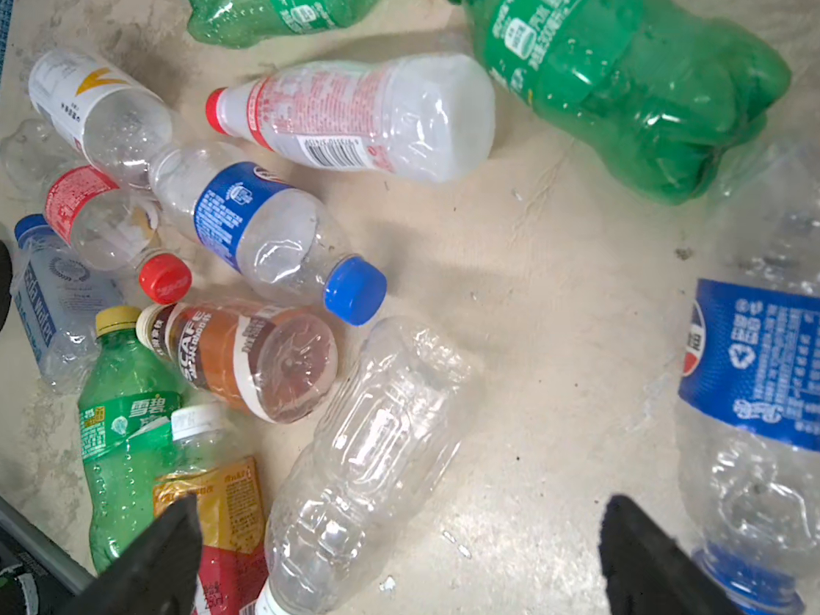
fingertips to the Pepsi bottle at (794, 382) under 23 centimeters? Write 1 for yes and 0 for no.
1
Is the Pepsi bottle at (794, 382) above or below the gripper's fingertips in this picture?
above
